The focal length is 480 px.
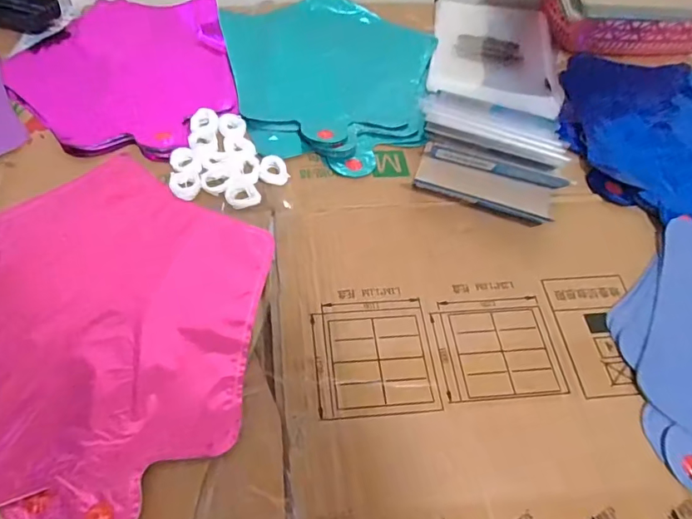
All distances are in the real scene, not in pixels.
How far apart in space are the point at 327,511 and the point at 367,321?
123 millimetres

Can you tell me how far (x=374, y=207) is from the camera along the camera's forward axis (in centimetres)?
40.2

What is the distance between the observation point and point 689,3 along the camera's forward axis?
0.459 metres

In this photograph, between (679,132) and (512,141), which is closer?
(512,141)

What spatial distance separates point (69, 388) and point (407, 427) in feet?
0.723

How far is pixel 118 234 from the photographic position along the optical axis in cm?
36.4

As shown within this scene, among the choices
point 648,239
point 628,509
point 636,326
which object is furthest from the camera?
point 648,239

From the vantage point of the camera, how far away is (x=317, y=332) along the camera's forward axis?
34.4 centimetres

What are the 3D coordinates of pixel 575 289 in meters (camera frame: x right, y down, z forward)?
(0.176, 0.022, 0.385)

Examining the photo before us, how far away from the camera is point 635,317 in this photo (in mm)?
376

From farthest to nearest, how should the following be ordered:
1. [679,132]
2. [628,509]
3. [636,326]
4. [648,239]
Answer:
[679,132] > [648,239] > [636,326] > [628,509]

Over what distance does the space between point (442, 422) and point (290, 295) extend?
0.441 ft

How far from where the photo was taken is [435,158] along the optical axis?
0.436 m

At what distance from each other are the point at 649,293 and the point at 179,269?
365mm

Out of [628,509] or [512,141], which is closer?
[628,509]

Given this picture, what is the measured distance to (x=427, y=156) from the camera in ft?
1.441

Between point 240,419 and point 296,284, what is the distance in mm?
103

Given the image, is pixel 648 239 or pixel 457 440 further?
pixel 648 239

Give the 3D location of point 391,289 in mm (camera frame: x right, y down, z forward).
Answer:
(33, 22, 366)

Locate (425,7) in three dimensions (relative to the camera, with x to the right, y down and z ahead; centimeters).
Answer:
(9.9, -31.8, 59.5)

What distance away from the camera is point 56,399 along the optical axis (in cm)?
29.8

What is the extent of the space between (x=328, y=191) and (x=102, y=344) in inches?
8.26

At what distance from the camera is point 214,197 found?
1.276 feet
